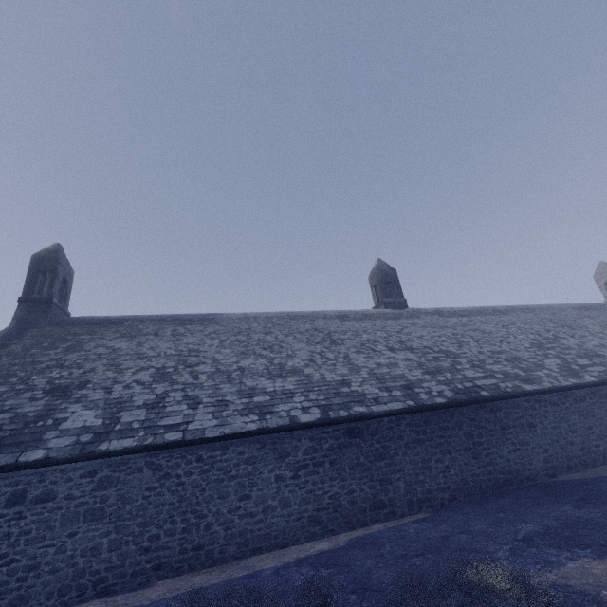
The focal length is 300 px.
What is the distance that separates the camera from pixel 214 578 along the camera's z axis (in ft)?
21.6

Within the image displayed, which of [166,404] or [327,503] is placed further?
[166,404]

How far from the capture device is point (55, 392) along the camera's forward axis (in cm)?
930

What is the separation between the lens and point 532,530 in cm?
660

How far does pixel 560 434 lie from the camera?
37.0 feet

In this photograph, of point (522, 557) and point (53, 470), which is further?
point (53, 470)

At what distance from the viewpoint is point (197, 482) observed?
7789 millimetres

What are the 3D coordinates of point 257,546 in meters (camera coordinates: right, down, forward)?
(-1.15, 6.06, 7.57)

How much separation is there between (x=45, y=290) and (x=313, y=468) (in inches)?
562

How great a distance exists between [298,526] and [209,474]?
8.89 feet

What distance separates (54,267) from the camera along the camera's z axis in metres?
14.5

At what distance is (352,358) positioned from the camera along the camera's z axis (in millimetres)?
12781

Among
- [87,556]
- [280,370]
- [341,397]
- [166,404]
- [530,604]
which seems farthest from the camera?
[280,370]

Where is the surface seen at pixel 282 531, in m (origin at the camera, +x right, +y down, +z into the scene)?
(-0.55, 5.88, 7.83)

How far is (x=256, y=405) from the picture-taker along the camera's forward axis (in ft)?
31.1

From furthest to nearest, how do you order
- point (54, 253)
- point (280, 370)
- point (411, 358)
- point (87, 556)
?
point (54, 253)
point (411, 358)
point (280, 370)
point (87, 556)

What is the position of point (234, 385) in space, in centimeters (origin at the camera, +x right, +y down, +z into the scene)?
(-235, 280, 1036)

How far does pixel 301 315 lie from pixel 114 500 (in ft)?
39.0

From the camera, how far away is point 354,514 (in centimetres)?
842

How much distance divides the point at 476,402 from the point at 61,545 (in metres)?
12.3

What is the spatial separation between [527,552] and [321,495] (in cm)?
463

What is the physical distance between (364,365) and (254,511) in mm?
6515
